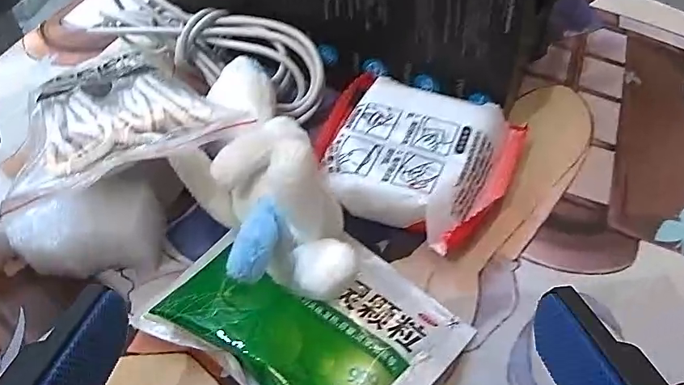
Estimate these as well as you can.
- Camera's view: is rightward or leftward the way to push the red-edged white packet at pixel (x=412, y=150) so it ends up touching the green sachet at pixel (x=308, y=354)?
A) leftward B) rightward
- A
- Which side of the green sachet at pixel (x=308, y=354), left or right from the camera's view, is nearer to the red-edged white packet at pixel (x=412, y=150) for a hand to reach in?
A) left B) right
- B
